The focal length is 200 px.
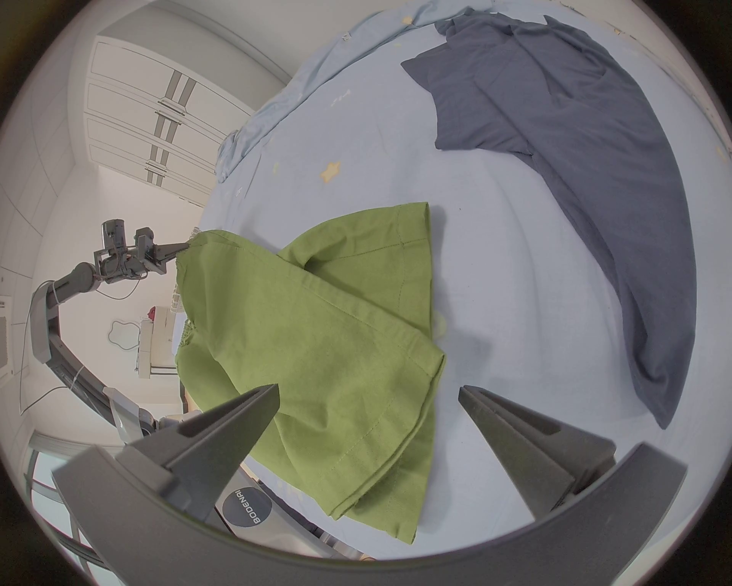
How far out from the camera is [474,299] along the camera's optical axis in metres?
0.11

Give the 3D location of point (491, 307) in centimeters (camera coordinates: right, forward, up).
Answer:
(7.4, 10.5, -0.9)

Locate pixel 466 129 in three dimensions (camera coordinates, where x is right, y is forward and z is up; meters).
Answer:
(0.087, 0.130, 0.143)

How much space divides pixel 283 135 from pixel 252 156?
9.04 inches

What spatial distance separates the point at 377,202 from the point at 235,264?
9.01 inches

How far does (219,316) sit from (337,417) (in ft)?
0.74

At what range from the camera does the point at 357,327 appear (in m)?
0.14

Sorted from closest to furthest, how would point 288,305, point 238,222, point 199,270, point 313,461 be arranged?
point 313,461
point 288,305
point 199,270
point 238,222

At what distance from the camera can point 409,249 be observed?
136 millimetres

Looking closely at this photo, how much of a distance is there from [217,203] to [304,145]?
68.2cm

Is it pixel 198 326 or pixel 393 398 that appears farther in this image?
pixel 198 326

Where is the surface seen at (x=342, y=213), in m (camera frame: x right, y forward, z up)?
(-0.024, 0.197, 0.083)

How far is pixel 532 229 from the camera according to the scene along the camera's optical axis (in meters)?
0.10

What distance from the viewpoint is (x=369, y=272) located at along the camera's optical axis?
0.15 m

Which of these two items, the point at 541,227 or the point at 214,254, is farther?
the point at 214,254

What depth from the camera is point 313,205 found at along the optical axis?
0.760ft

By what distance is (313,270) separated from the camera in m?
0.19

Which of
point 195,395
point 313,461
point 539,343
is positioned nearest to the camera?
point 539,343

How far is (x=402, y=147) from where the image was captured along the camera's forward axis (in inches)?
6.85

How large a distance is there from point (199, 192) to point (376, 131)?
2338 mm

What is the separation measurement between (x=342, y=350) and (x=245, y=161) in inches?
33.37

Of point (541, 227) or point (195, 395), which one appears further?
point (195, 395)

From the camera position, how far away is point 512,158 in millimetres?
111
